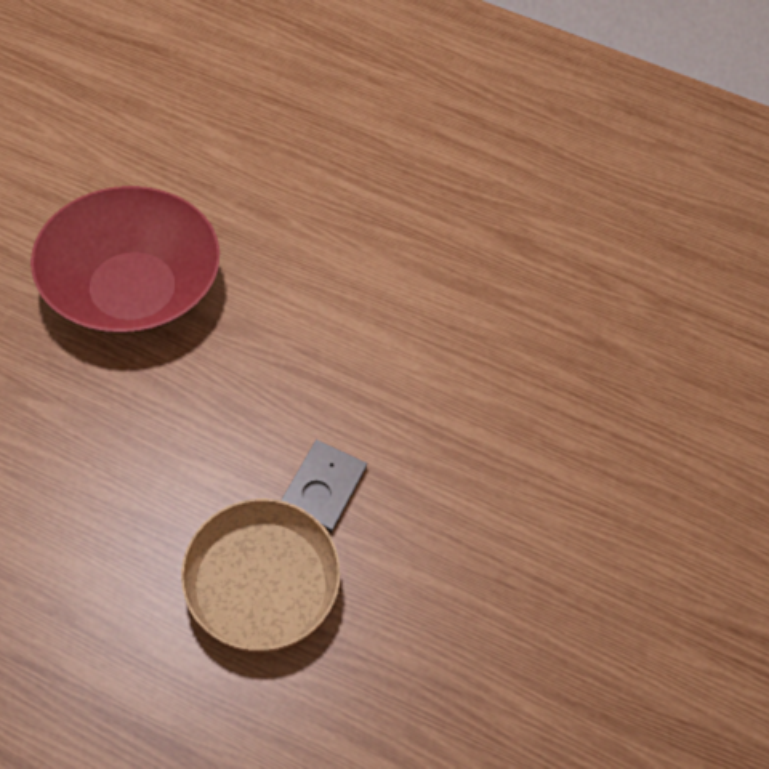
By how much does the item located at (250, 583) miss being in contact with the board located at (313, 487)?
~0.9 centimeters
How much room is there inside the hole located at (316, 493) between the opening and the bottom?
~0.5 centimeters
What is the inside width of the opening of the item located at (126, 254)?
~15.4 centimeters
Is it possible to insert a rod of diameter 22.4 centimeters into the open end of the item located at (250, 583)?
nope
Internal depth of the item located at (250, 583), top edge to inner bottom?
~2.7 centimeters
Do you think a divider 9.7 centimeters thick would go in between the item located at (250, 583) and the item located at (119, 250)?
yep
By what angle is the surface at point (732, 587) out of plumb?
~90°
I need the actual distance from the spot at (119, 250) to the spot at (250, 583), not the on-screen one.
~34.2 centimeters
